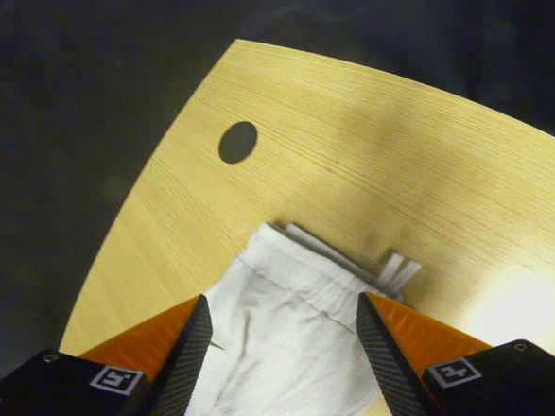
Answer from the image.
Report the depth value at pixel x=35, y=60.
Around 22.9 centimeters.
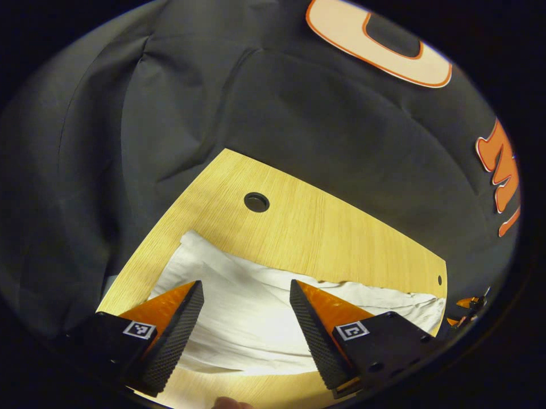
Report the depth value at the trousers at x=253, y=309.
Around 22.7 centimeters.
